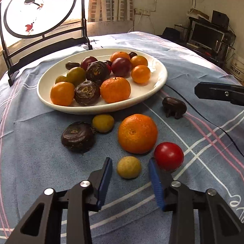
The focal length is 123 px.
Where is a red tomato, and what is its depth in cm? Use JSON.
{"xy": [169, 156], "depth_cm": 11.2}
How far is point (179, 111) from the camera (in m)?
0.161
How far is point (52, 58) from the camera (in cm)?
35.1
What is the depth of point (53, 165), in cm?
12.0
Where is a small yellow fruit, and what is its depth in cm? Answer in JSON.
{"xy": [129, 167], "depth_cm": 11.1}
